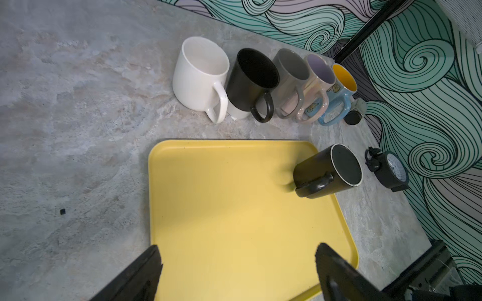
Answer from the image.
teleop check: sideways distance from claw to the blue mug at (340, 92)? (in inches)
Right 10 inches
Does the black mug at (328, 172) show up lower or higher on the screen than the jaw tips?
Higher
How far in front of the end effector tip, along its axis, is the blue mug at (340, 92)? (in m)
0.36 meters
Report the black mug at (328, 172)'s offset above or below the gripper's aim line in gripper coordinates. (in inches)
Down 3 inches
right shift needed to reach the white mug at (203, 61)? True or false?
False
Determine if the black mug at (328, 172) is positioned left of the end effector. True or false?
False
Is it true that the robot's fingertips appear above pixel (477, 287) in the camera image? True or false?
True
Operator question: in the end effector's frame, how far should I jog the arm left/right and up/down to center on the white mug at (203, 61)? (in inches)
Left 2 inches / up 4 inches
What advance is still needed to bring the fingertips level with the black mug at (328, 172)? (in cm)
19 centimeters
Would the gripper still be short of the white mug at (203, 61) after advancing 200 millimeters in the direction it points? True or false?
True
